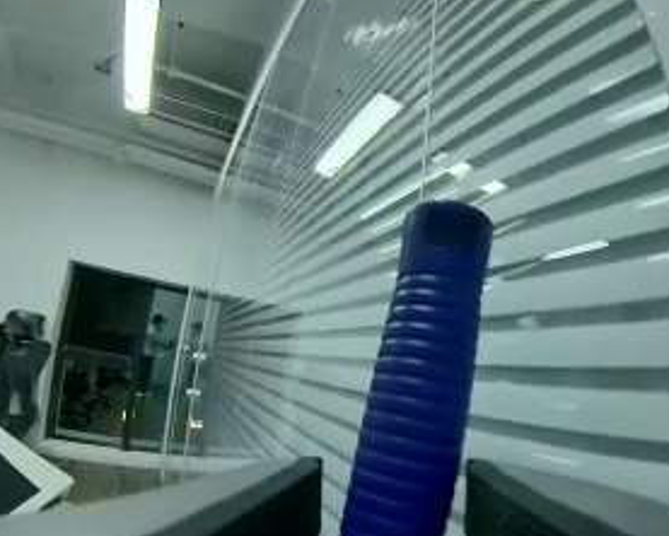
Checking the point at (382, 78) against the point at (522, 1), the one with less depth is the point at (522, 1).
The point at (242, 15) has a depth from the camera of 2681 mm.
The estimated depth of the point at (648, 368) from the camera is 102 mm.
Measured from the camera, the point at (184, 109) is 3358 mm away.
